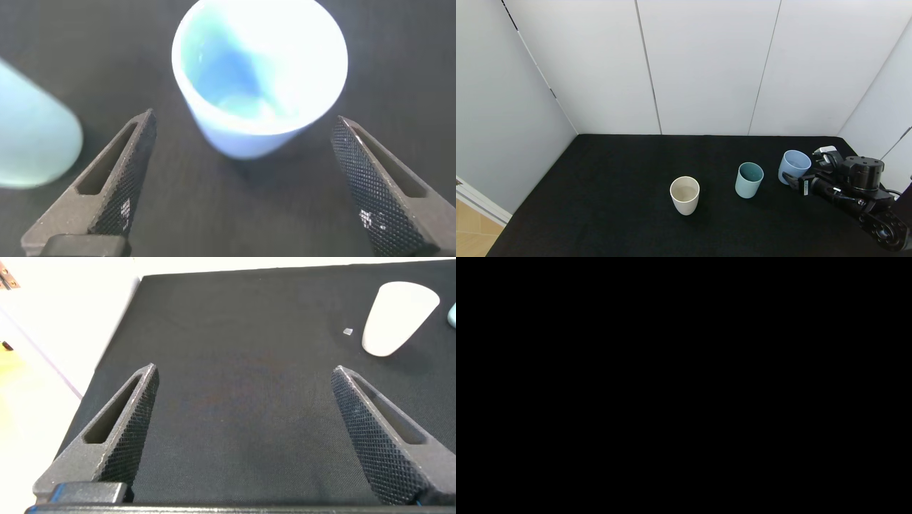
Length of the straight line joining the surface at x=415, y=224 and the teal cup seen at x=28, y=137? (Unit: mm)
187 millimeters
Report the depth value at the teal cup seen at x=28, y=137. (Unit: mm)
138 millimeters
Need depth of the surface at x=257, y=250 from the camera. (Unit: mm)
173 millimeters
